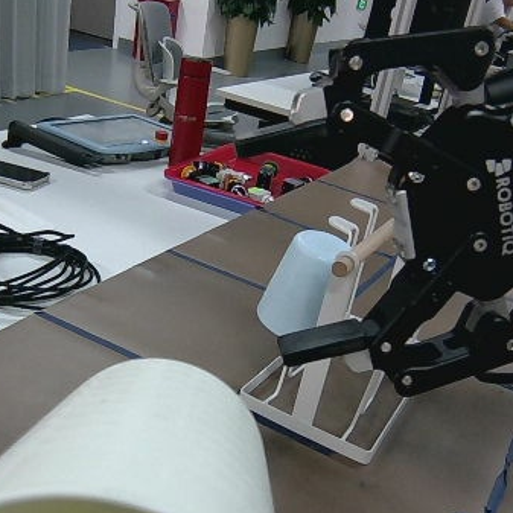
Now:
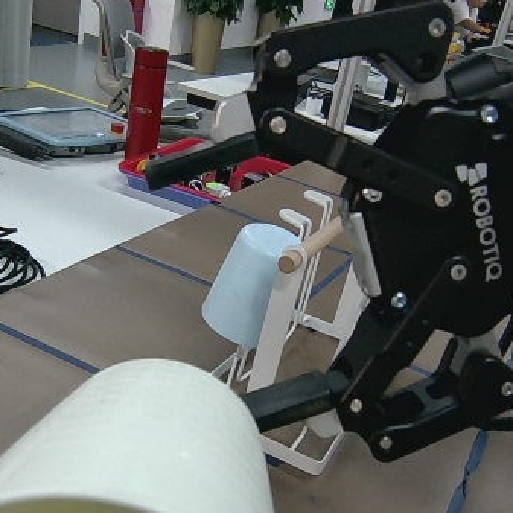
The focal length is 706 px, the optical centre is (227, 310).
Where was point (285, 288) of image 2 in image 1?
[338, 290]
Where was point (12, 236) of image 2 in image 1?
[70, 241]
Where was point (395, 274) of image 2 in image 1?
moved
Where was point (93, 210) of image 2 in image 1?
[142, 215]
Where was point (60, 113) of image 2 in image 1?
[105, 121]
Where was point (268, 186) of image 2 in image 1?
[309, 191]
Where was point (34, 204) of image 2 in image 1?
[86, 210]
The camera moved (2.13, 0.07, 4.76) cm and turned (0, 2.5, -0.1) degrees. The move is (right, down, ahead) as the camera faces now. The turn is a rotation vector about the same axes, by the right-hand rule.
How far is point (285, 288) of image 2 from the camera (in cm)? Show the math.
In image 1: (338, 290)
Lens distortion: small
With the camera's turn undone = (338, 290) rotated by (0, -2.5, 0.1) degrees = (307, 290)
Disparity in x = 307 − 285 = 22 px
Pixels from centre = 307 − 227 = 80 px
Depth = (focal length × move right − pixels from centre × move ahead) / disparity = (706 × 2.13 − 80 × 4.76) / 22 = (1503.78 − 380.8) / 22 = 1122.98 / 22 = 51.0 cm
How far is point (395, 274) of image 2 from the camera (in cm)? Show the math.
In image 1: it moved, so can't triangulate
Estimated depth ≈ 24.0 cm
